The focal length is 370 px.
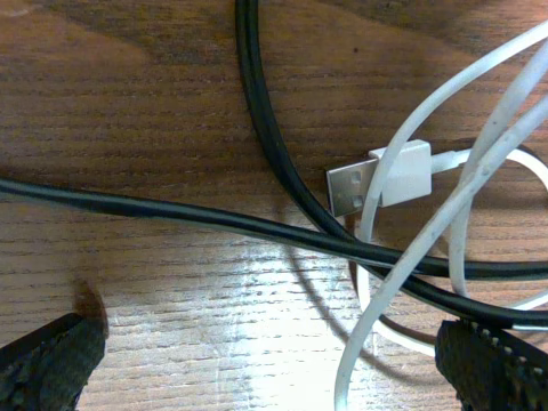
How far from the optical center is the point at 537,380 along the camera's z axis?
2.53 inches

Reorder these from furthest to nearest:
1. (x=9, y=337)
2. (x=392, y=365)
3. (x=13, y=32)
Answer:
(x=392, y=365) > (x=9, y=337) > (x=13, y=32)

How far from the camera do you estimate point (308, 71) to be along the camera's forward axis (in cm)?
8.4

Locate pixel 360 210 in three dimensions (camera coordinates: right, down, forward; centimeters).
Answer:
(2.3, 0.1, 9.7)

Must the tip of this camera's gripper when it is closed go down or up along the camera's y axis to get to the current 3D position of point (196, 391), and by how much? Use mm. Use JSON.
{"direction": "down", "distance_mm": 22}

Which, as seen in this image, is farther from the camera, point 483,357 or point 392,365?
point 392,365

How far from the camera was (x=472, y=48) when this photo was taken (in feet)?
0.288

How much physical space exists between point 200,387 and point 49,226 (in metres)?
0.063

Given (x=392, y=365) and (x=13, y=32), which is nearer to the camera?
(x=13, y=32)

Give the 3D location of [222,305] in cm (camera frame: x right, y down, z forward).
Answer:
(-1.4, 2.7, 10.2)

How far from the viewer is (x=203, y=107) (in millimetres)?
83

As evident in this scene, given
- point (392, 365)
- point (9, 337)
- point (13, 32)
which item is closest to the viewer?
point (13, 32)

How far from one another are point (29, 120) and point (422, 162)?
0.299ft

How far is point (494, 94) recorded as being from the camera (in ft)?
0.304

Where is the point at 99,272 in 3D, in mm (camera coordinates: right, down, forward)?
(-44, 17, 93)

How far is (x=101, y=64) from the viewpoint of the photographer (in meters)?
0.077

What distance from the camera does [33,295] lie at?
9.3cm

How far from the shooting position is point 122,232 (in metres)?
0.090

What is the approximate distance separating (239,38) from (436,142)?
0.055 m

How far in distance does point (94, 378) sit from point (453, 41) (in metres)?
0.129

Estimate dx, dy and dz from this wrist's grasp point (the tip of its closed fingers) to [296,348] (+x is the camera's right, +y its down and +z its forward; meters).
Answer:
(0.008, 0.009, 0.015)

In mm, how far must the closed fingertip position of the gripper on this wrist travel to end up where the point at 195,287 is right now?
23

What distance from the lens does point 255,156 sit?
3.50 inches

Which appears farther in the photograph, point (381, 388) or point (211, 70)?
point (381, 388)

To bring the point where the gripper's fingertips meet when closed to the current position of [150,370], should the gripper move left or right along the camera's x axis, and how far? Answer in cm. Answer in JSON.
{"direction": "left", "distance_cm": 3.4}

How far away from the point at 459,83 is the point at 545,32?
2.3 centimetres

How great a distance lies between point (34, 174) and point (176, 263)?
3.8 centimetres
